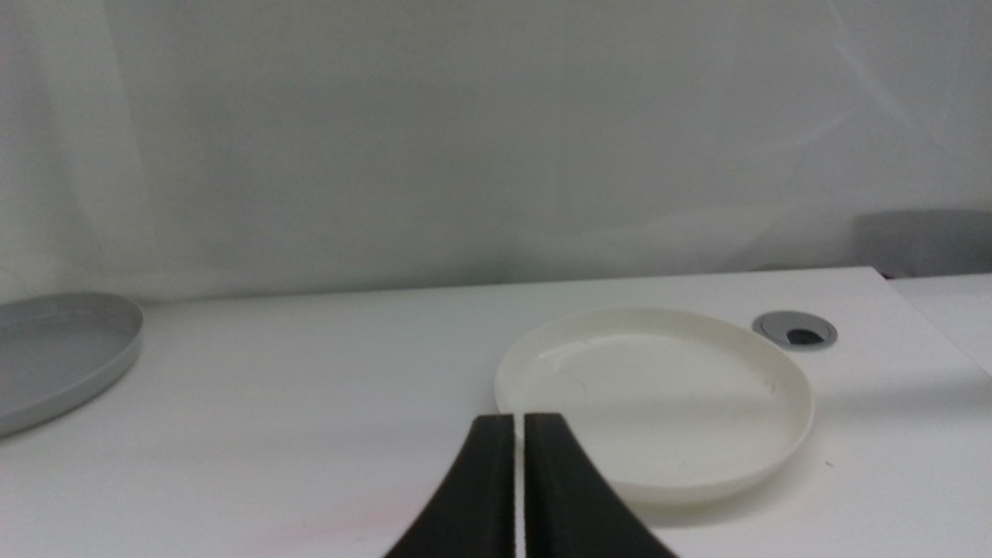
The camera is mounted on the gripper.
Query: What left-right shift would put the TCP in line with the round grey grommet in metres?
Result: 0.207 m to the right
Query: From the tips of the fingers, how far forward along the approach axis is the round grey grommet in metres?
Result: Approximately 0.360 m
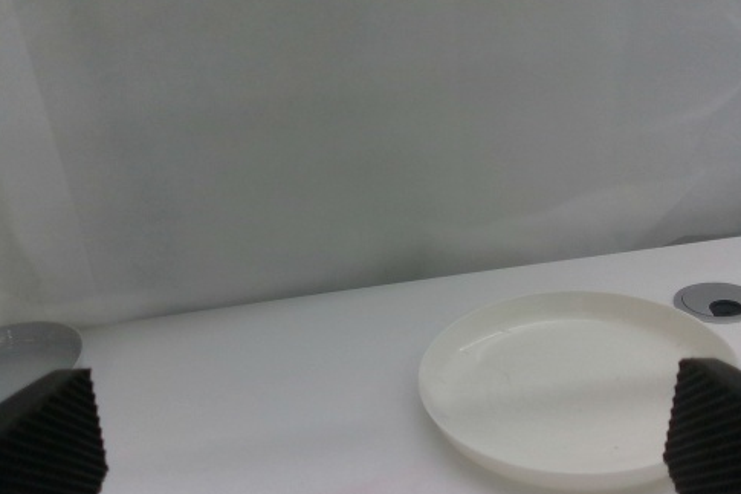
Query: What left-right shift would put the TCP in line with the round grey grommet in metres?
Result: 0.246 m to the right
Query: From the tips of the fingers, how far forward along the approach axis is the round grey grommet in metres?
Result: Approximately 0.345 m
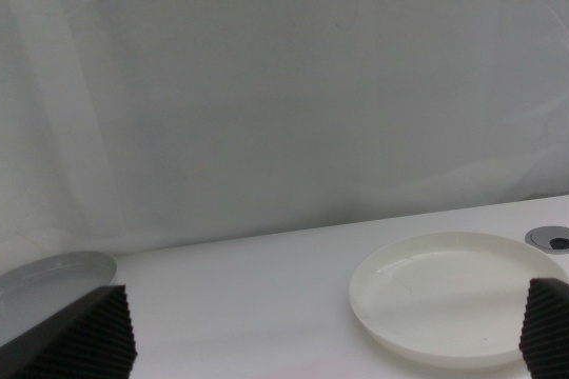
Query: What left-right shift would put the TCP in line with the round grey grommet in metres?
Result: 0.244 m to the right
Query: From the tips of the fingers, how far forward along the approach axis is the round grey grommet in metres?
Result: Approximately 0.346 m
